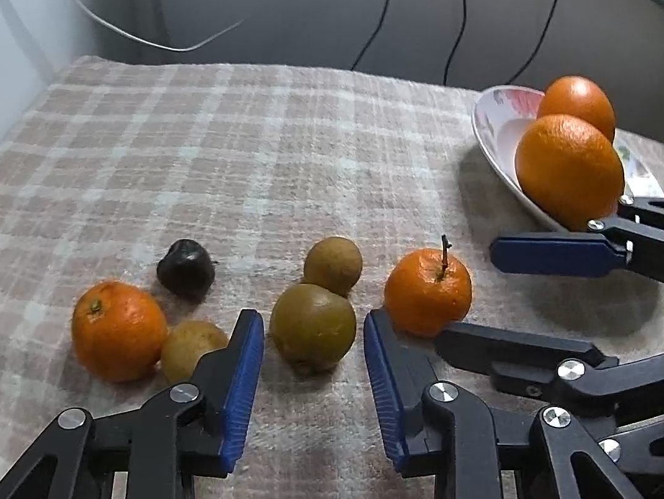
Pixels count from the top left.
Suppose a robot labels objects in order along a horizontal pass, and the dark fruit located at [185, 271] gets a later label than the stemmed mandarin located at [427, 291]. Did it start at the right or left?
Right
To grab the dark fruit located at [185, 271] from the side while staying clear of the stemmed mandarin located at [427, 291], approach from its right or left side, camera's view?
Left
